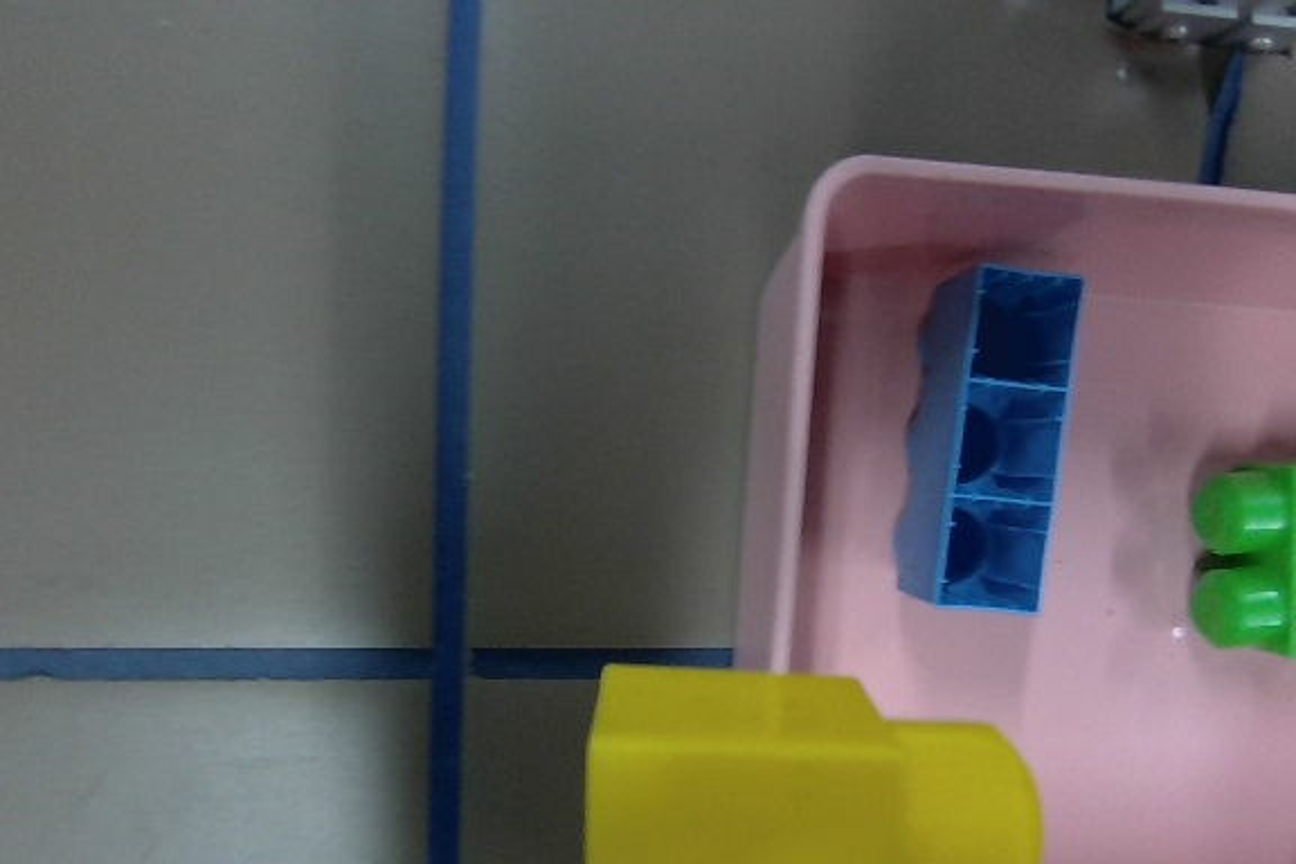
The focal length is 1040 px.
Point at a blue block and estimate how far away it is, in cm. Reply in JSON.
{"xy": [997, 336], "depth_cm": 29.8}
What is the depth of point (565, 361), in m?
0.305
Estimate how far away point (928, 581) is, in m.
0.296
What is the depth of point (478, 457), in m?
0.304
